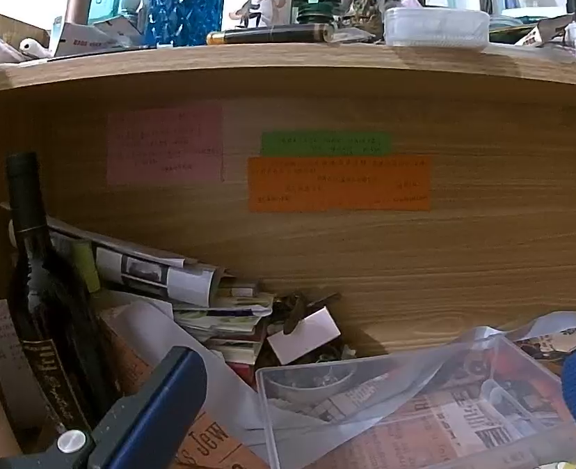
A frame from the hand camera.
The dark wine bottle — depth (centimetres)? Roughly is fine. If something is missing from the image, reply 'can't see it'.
28

